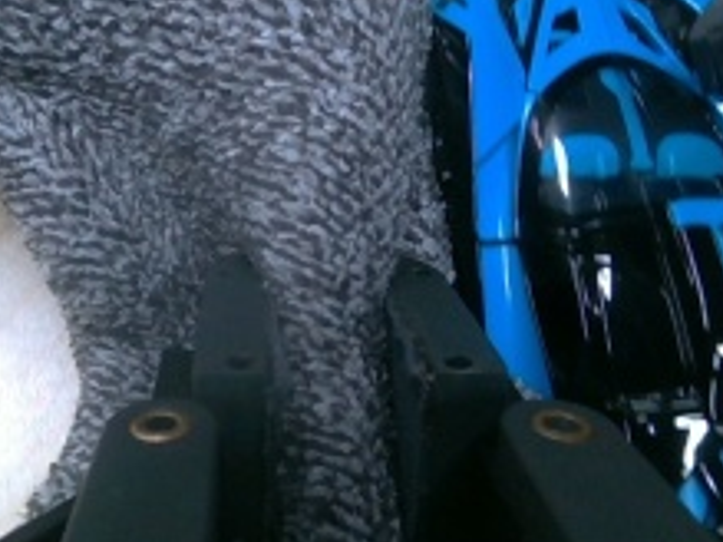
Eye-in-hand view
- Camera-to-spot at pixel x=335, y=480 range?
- Looks like 7.7cm.
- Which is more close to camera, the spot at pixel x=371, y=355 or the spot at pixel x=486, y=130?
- The spot at pixel x=371, y=355 is in front.
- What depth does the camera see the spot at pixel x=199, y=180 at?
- Estimated at 8.3cm.
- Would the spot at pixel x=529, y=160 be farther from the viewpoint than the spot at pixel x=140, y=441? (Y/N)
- Y
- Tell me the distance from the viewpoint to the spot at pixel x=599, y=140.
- It's about 12.0cm away.
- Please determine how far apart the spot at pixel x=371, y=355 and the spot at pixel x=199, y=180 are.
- roughly 2.8cm
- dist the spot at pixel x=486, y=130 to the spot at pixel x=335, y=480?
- Around 6.2cm.
